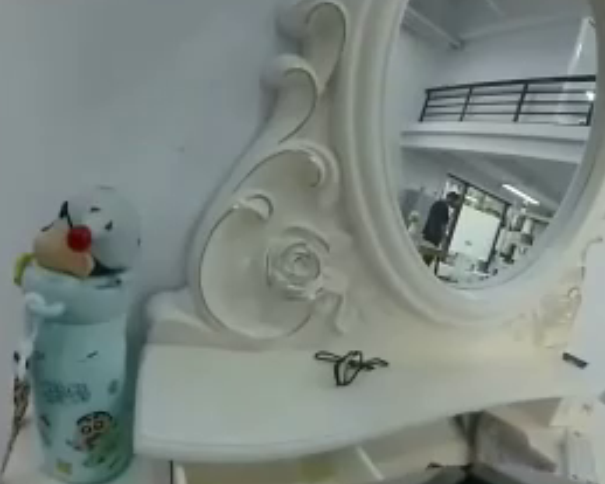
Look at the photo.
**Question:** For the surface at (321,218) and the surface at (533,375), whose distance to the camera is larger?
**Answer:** The surface at (533,375).

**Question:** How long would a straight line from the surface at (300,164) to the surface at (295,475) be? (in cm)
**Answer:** 27.7 cm.

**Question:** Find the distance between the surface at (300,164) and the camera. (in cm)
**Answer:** 32.9 cm.

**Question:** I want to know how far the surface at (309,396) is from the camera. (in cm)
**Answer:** 30.0 cm.

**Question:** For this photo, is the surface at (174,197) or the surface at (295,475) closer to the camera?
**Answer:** The surface at (295,475).

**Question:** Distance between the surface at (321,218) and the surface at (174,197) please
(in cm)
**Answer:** 13.6 cm.

